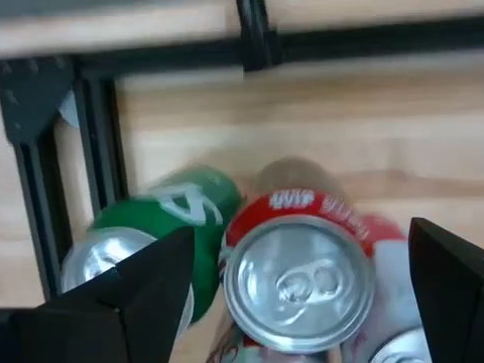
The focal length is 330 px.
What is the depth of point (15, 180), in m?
0.256
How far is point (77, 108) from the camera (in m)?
0.220
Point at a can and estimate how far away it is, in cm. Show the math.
Location: (297, 272)
Edges: (225, 293), (363, 252)
Size in pixels = √((363 - 225)² + (293 - 252)²) = 144 px
Physical size ≈ 5.1 cm
Distance = focal length · physical size / size in pixels = 330 · 5.1 / 144 = 11.7 cm
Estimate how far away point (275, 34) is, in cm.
18.7
